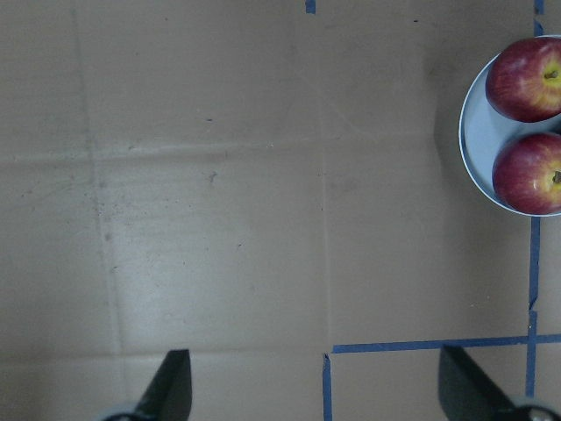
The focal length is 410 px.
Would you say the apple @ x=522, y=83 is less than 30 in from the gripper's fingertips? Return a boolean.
True

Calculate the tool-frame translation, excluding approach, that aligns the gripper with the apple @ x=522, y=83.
7.9 in right and 5.9 in up

